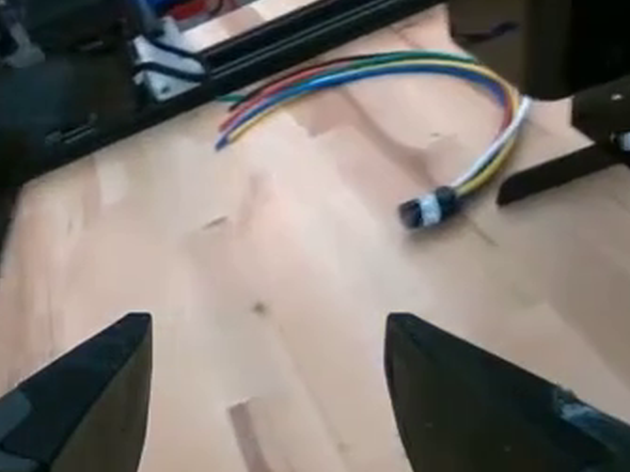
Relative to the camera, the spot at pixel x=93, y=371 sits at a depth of 75 millimeters.
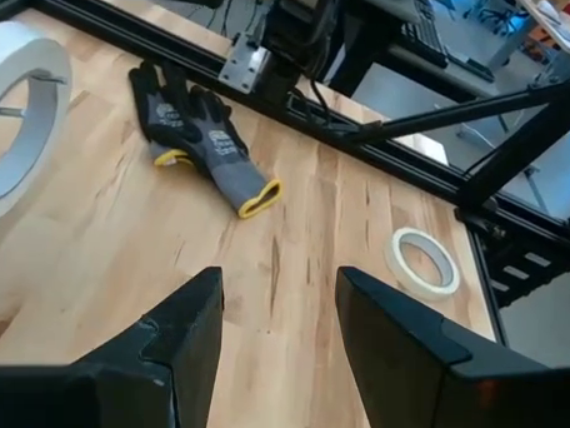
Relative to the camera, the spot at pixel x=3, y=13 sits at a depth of 490 millimeters.
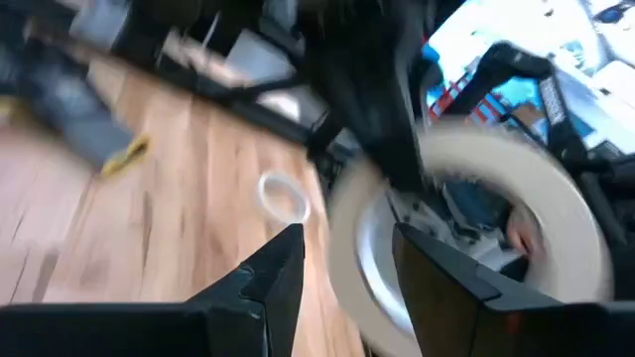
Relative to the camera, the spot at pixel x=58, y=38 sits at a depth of 431 millimeters.
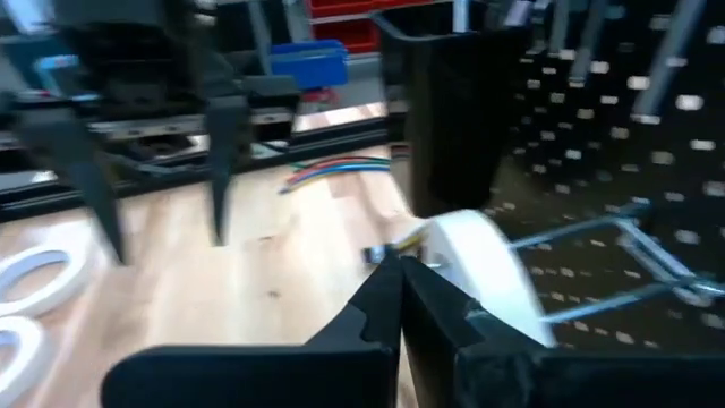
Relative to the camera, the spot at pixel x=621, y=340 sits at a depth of 208 millimeters.
